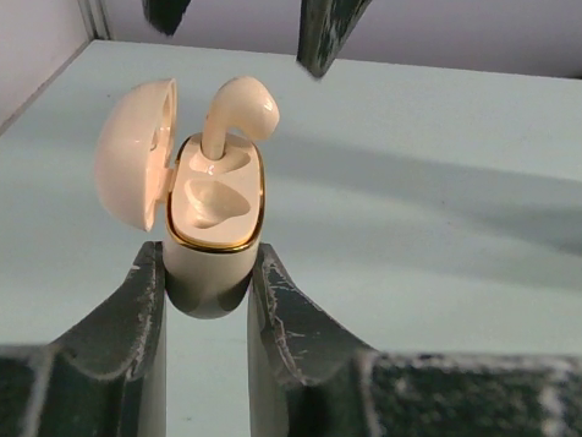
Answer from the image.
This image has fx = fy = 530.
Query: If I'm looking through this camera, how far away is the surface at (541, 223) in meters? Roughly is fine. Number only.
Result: 0.52
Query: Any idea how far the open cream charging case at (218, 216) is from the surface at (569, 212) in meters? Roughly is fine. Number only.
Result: 0.49
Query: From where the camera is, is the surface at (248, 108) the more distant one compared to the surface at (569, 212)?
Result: No.
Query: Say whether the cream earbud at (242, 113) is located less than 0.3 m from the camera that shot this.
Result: Yes.
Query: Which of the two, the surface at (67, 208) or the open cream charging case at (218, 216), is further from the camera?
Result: surface at (67, 208)
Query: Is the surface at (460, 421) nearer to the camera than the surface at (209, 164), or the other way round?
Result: surface at (460, 421)
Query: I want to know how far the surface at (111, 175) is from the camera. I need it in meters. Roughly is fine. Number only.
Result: 0.11
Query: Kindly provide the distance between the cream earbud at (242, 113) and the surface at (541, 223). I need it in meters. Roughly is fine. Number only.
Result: 0.46
